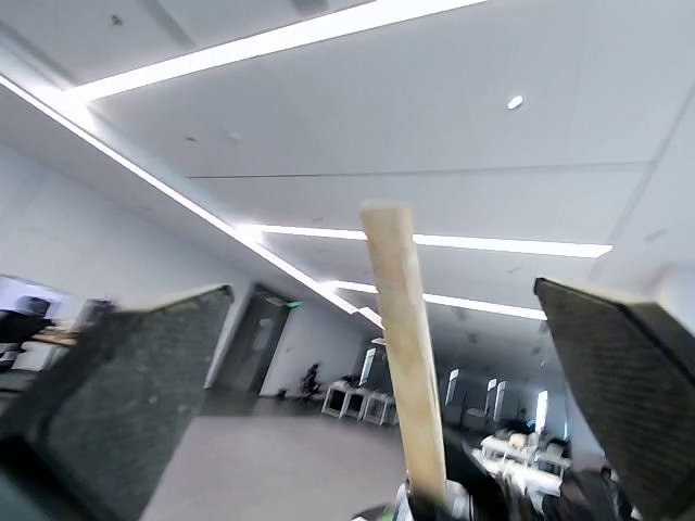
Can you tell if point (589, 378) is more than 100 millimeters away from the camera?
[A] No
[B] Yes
[A] No
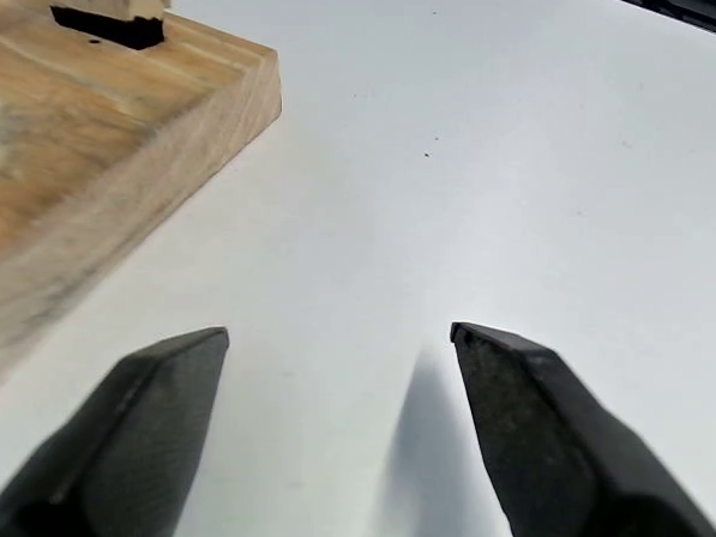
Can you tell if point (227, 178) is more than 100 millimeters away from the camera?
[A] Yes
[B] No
[A] Yes
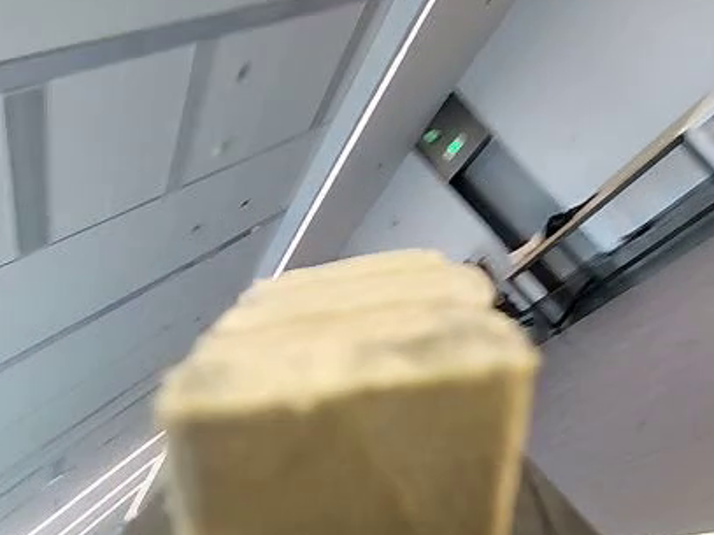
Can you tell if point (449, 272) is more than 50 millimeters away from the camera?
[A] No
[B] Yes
[B] Yes
